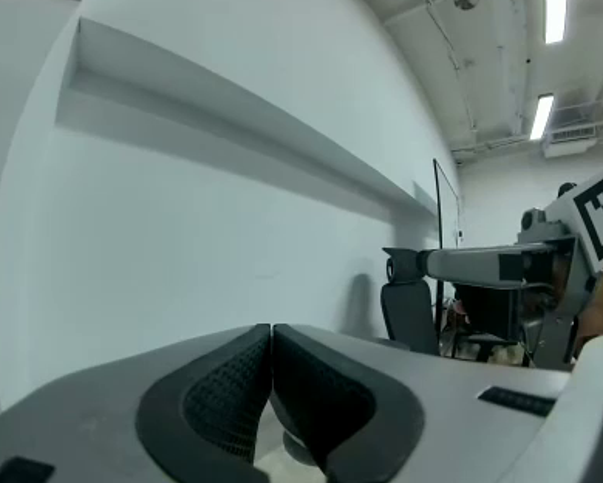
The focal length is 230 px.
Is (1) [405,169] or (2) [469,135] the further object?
(2) [469,135]

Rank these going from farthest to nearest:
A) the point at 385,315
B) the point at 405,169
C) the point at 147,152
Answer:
the point at 405,169 > the point at 385,315 > the point at 147,152

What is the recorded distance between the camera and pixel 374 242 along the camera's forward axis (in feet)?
4.14

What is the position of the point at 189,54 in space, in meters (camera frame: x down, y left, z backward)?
(-0.355, 0.206, -0.327)

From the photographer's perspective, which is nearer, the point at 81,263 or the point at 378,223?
the point at 81,263

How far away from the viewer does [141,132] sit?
1.312 feet

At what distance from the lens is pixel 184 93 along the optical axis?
0.43 metres

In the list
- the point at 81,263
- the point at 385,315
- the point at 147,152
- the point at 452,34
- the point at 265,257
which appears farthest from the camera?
the point at 452,34

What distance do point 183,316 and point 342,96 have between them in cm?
87.0

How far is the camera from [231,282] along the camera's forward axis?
59.5 centimetres

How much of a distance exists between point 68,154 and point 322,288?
86.6cm

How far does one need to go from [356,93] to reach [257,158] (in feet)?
1.81

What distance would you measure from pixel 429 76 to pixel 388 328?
2.68 metres

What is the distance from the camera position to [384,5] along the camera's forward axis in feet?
4.25

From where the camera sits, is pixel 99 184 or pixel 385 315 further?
pixel 385 315

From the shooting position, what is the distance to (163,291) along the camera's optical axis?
0.46m

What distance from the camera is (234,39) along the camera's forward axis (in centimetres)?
40.2

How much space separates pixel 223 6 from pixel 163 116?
1.032 ft

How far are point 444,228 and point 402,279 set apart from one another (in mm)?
592

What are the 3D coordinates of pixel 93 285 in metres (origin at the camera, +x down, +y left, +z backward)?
(0.099, 0.394, -0.347)

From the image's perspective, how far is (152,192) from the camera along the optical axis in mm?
432

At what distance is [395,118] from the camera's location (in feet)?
4.04

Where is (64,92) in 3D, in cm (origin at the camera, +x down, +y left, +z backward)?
(-27.9, 45.1, -25.3)
